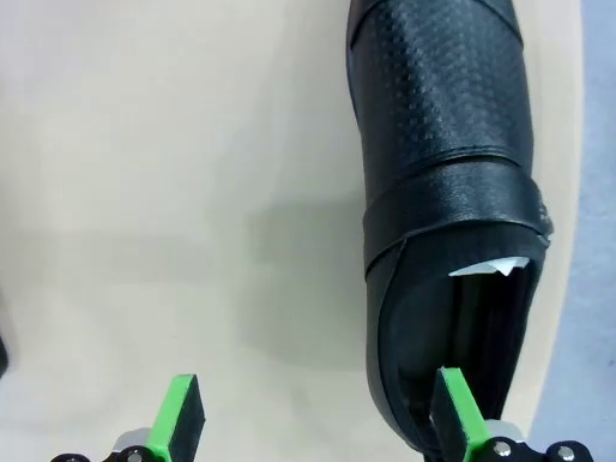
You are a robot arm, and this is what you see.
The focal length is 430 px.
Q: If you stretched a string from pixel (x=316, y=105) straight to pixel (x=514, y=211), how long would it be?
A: About 119 millimeters.
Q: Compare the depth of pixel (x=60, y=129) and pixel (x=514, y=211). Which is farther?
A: Pixel (x=60, y=129).
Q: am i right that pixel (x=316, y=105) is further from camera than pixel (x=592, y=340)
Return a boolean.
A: False
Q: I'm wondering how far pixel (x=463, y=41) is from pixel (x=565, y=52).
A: About 97 millimeters.
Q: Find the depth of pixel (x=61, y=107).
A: About 215 millimeters.
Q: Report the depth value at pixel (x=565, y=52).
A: About 201 millimeters.
